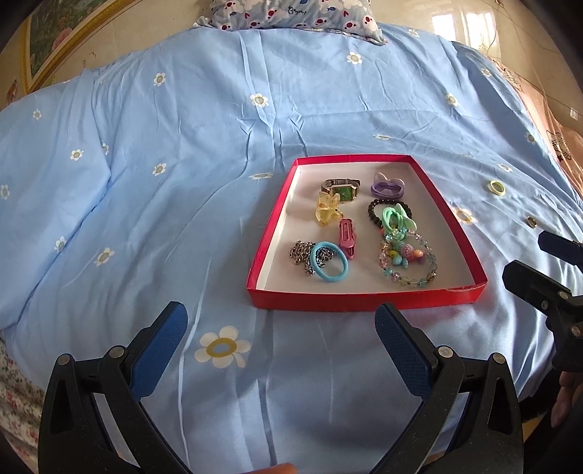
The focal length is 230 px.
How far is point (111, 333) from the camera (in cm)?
19.9
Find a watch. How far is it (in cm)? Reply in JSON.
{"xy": [347, 188], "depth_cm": 28.8}
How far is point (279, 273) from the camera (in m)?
0.224
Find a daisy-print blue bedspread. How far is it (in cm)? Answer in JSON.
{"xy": [142, 171], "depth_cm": 54.7}
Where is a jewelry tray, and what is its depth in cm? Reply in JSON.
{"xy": [278, 283], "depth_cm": 21.4}
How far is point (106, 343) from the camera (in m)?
0.188
